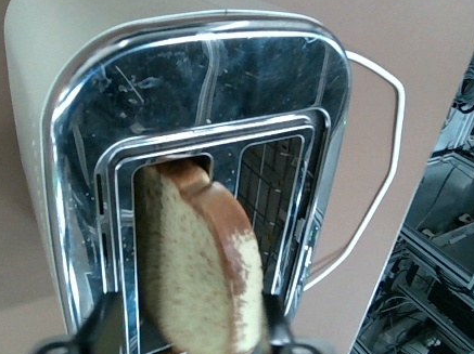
The alignment correction needed for the bread in the tool frame is 0.0 inches to the right and 0.7 inches up.
Measured along the approach axis, the fingertips are short of the bread by 0.9 inches.
